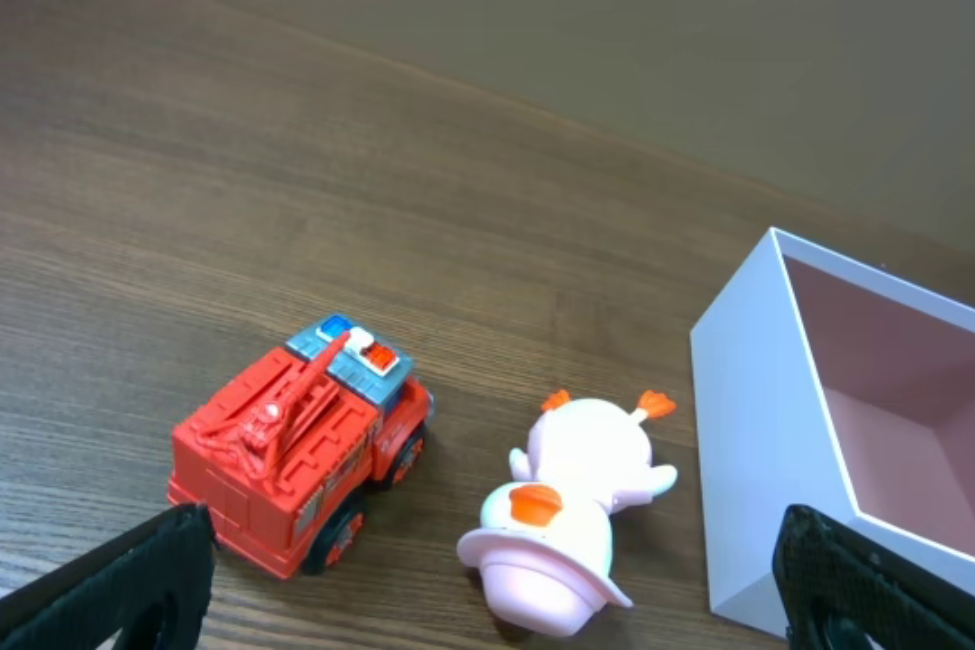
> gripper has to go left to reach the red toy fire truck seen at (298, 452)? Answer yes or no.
Yes.
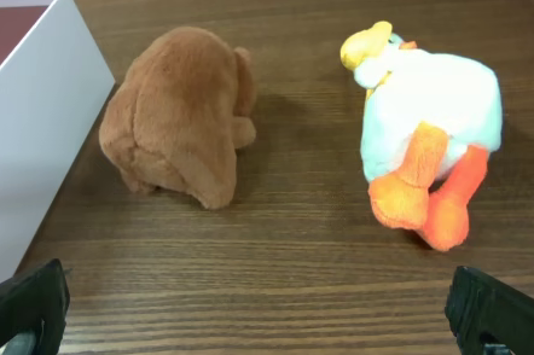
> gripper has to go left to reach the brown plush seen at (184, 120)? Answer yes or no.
Yes.
